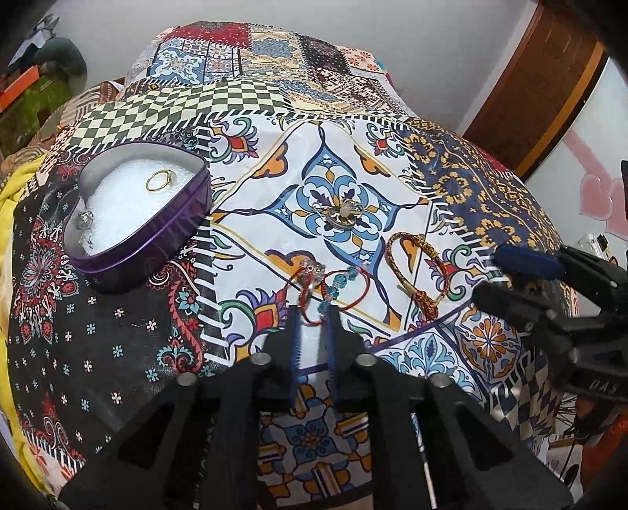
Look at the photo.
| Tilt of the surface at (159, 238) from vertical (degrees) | 4 |
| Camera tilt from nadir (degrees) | 37 |
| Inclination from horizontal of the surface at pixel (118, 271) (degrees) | 87 |
